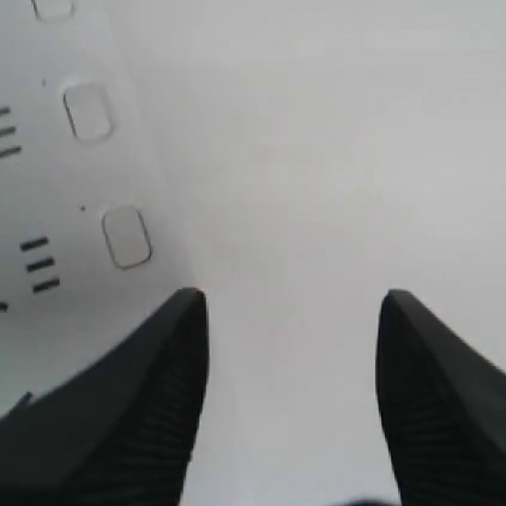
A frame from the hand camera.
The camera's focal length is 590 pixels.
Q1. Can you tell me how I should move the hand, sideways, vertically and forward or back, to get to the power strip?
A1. Left 0.077 metres, then up 0.007 metres, then forward 0.071 metres

